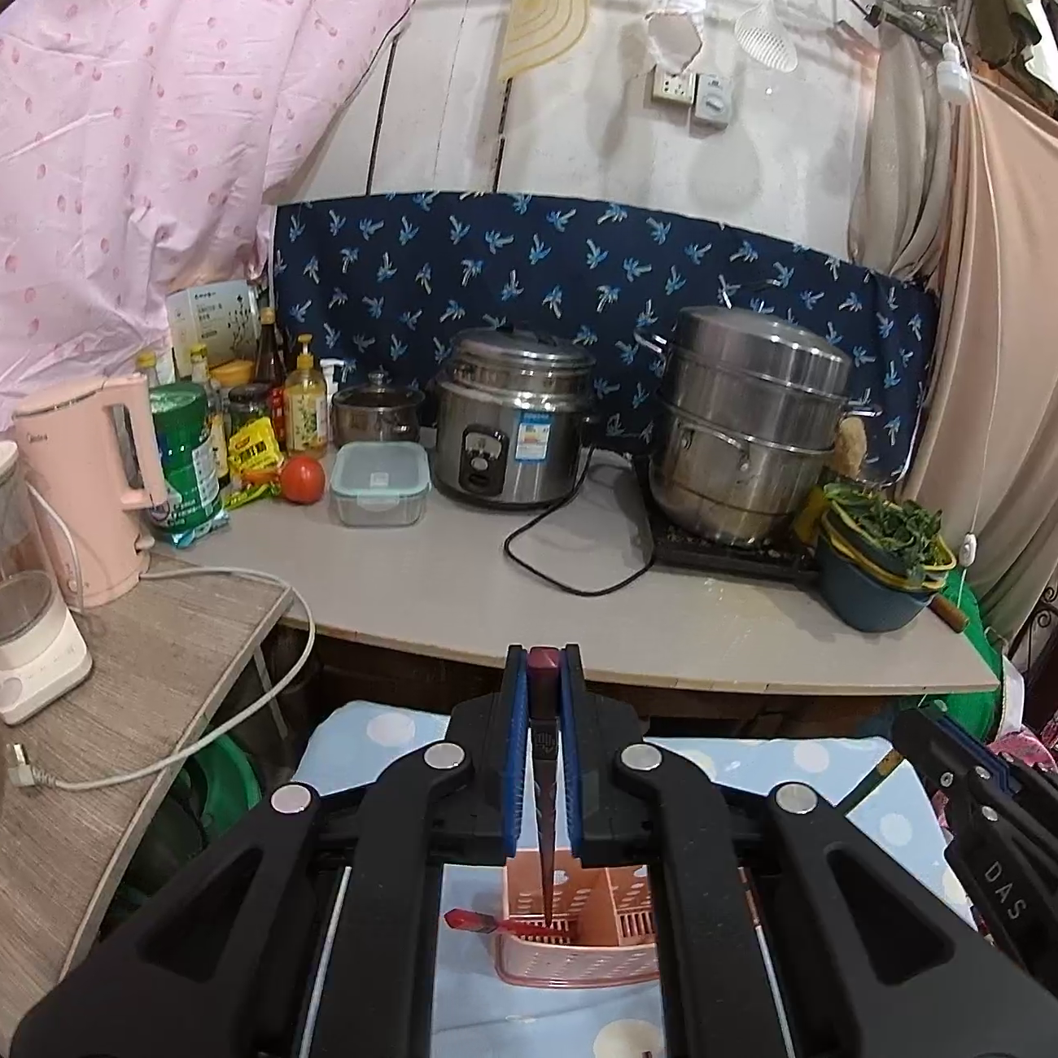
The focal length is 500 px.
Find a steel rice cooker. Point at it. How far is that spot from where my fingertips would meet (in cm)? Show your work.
Where the fingertips would meet: at (542, 658), depth ≈ 13.1 cm
Steel rice cooker: at (514, 414), depth ≈ 70.5 cm
Ahead = object depth - fingertip depth = 70.5 - 13.1 = 57.4 cm
Right of the fingertips ≈ -4.1 cm
Down from the fingertips ≈ -19.7 cm
Straight-line distance = √(ahead² + right² + down²) = √(57.4² + (-4.1)² + (-19.7)²) = 60.8 cm
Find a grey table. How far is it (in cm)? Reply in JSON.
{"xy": [461, 585], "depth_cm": 61.8}
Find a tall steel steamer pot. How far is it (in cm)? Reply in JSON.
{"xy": [754, 422], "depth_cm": 60.4}
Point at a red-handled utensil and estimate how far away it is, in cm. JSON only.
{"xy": [474, 920], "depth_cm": 14.5}
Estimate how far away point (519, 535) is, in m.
0.741
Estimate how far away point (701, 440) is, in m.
0.649
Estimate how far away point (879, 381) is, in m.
0.834
